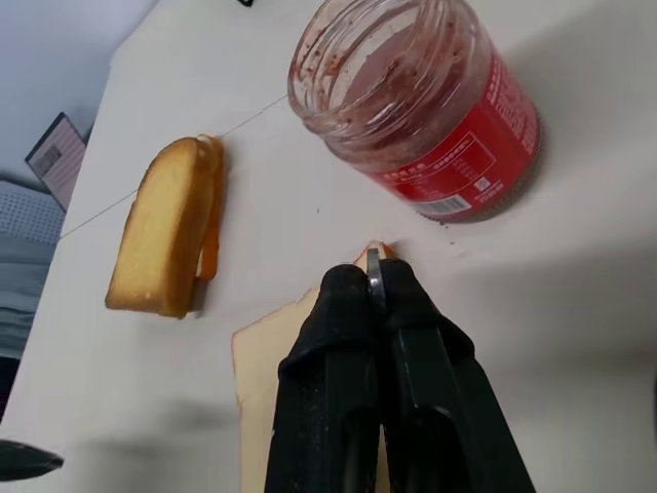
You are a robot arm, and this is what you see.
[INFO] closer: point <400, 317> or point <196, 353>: point <400, 317>
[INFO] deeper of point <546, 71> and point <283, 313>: point <283, 313>
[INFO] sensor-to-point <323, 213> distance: 22.2cm
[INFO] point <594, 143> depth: 14.0cm
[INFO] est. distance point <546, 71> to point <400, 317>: 14.2cm
